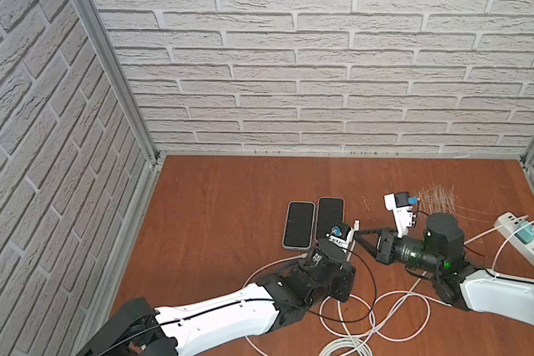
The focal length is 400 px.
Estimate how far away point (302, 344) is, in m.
0.87
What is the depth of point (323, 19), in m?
0.94
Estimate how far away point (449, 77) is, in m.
1.06
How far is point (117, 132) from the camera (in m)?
1.07
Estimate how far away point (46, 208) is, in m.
0.79
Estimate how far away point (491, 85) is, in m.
1.07
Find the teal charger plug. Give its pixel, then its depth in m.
(526, 234), 0.975 m
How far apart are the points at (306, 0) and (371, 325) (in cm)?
75.1
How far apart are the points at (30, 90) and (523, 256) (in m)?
1.15
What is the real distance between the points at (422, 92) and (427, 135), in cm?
16.2
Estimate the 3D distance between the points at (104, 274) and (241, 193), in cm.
40.7
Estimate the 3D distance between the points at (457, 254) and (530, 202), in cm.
55.6
